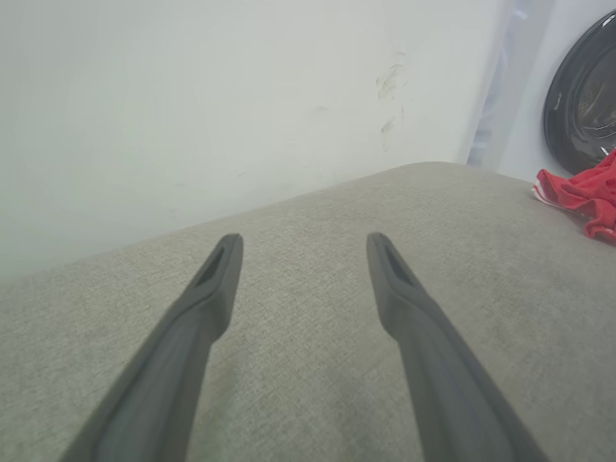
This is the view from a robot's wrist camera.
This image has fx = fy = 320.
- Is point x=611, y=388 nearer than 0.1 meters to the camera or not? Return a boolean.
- false
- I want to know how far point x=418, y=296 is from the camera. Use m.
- 0.078 meters
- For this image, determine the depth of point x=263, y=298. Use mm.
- 200 millimeters
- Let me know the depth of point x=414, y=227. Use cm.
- 29.1 centimeters
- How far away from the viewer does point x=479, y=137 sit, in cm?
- 95.6 centimeters
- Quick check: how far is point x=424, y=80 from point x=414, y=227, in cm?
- 55.4 centimeters
